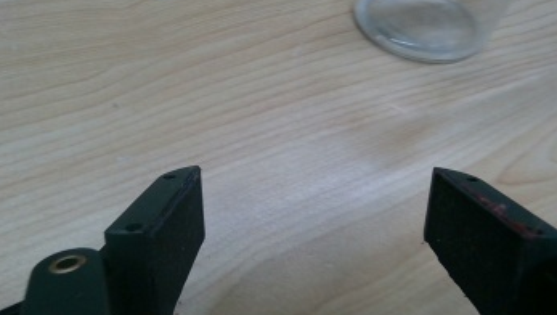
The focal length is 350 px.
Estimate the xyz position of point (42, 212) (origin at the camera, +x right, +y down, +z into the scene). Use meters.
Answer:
(-0.089, 0.021, 0.131)

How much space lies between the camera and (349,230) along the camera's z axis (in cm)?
13.2

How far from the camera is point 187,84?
0.560ft

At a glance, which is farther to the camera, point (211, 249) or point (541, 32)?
point (541, 32)

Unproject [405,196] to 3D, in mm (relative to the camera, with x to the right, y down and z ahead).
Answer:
(52, 16, 141)

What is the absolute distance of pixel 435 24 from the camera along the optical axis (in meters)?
0.207

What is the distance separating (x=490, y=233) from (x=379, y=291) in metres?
0.057

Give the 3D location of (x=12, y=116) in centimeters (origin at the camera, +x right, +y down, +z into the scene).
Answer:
(-11.8, -1.8, 15.5)

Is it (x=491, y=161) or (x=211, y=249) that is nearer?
(x=211, y=249)

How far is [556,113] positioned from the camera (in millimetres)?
171

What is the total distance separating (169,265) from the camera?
7.4 cm

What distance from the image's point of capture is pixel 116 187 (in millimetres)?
138

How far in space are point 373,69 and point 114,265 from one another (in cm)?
15.6

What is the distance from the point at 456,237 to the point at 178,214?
67 mm

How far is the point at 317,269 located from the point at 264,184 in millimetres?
40

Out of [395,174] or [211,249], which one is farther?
[395,174]

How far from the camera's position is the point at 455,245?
8.4cm

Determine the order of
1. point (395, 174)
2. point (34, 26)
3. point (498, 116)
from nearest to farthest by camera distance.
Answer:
point (395, 174) → point (498, 116) → point (34, 26)

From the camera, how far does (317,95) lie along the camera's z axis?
0.170 m

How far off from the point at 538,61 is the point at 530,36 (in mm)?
23

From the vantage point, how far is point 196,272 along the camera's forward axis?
0.395 ft

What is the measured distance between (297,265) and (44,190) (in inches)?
4.03

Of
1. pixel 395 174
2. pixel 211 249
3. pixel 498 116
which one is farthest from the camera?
pixel 498 116
